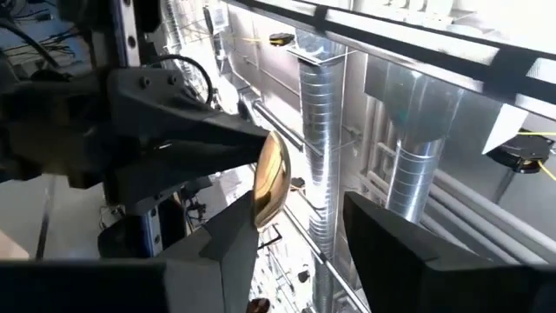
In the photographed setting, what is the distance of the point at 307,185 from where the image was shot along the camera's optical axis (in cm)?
385.5

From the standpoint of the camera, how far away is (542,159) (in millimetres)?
1535

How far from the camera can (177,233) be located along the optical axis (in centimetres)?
21.2

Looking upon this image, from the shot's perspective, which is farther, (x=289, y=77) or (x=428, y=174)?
(x=289, y=77)

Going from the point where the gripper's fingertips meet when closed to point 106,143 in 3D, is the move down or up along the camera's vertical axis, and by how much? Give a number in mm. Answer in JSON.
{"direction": "up", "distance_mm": 25}

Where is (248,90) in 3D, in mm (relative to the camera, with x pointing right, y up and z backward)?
(-492, 1106, -4893)

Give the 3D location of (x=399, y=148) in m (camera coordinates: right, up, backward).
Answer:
(0.866, 0.048, -1.994)

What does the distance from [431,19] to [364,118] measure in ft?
4.061

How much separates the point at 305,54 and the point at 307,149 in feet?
3.818

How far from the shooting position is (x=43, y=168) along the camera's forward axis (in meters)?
0.155

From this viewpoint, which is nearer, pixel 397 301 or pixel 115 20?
pixel 397 301

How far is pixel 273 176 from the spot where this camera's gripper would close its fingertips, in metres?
0.019

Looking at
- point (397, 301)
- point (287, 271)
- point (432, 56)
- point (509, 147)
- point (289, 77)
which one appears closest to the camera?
point (397, 301)

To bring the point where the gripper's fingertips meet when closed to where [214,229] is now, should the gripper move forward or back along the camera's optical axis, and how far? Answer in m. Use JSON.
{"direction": "back", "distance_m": 0.037}

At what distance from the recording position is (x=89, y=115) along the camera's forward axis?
144 millimetres

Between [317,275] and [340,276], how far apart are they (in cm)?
53.1

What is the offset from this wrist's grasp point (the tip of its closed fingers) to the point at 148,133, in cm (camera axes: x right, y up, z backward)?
(-7.3, 2.9, -2.8)

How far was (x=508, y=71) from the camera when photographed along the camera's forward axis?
970mm

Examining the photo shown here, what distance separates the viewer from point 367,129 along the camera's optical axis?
2809 millimetres

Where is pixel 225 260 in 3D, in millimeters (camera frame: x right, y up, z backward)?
(-11, -22, -60)

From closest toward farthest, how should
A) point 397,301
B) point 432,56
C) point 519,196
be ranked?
point 397,301, point 432,56, point 519,196

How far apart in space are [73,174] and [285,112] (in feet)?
13.389

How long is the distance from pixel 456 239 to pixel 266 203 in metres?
2.759

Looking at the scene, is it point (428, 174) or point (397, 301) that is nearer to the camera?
point (397, 301)

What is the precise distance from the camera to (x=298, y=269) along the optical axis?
452.5cm

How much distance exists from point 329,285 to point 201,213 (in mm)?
2295

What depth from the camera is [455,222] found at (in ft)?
7.463
